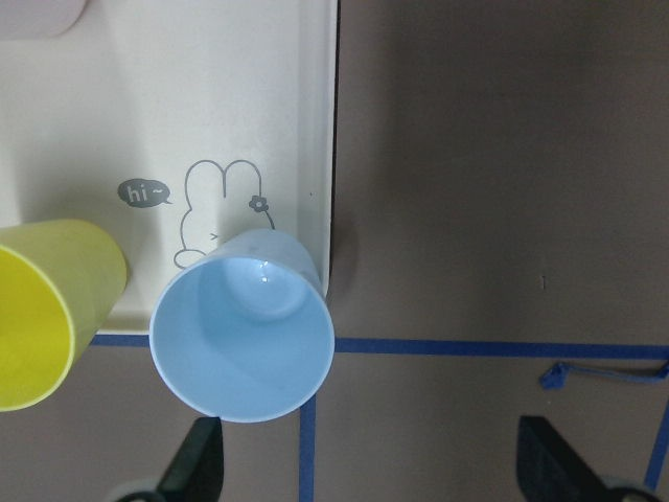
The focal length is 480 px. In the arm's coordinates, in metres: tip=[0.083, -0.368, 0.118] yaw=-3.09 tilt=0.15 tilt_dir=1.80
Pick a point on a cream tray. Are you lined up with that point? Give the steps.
Cream tray: at (261, 105)
Spot straight below the gripper: (353, 294)
Error right in the image ≈ -0.047 m
Error up in the image ≈ 0.108 m
Image right, in the arm's axes = (cos(yaw), sin(yaw)) = (cos(-3.09), sin(-3.09)) = (-0.999, -0.052)
Image up, in the arm's axes = (-sin(yaw), cos(yaw)) = (0.052, -0.999)
Move = error right * image right + error up * image up = -0.047 * (-0.999, -0.052) + 0.108 * (0.052, -0.999) = (0.053, -0.105) m
Target = tip + move = (0.083, -0.368) + (0.053, -0.105) = (0.136, -0.473) m
Distance to move = sqrt(0.053^2 + (-0.105)^2) = 0.118 m
Lined up (within 0.02 m)? 0.118 >= 0.02, so no
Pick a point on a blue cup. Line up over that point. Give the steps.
Blue cup: at (243, 334)
Spot straight below the gripper: (353, 294)
Error right in the image ≈ -0.061 m
Error up in the image ≈ -0.011 m
Image right, in the arm's axes = (cos(yaw), sin(yaw)) = (cos(-3.09), sin(-3.09)) = (-0.999, -0.052)
Image up, in the arm's axes = (-sin(yaw), cos(yaw)) = (0.052, -0.999)
Move = error right * image right + error up * image up = -0.061 * (-0.999, -0.052) + (-0.011) * (0.052, -0.999) = (0.060, 0.014) m
Target = tip + move = (0.083, -0.368) + (0.060, 0.014) = (0.143, -0.354) m
Distance to move = sqrt(0.060^2 + 0.014^2) = 0.062 m
Lined up to begin with (within 0.02 m)? 0.062 >= 0.02, so no
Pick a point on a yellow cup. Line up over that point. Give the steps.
Yellow cup: at (46, 313)
Spot straight below the gripper: (353, 294)
Error right in the image ≈ -0.163 m
Error up in the image ≈ 0.004 m
Image right, in the arm's axes = (cos(yaw), sin(yaw)) = (cos(-3.09), sin(-3.09)) = (-0.999, -0.052)
Image up, in the arm's axes = (-sin(yaw), cos(yaw)) = (0.052, -0.999)
Move = error right * image right + error up * image up = -0.163 * (-0.999, -0.052) + 0.004 * (0.052, -0.999) = (0.163, 0.004) m
Target = tip + move = (0.083, -0.368) + (0.163, 0.004) = (0.246, -0.364) m
Distance to move = sqrt(0.163^2 + 0.004^2) = 0.163 m
Lined up to begin with (within 0.02 m)? 0.163 >= 0.02, so no
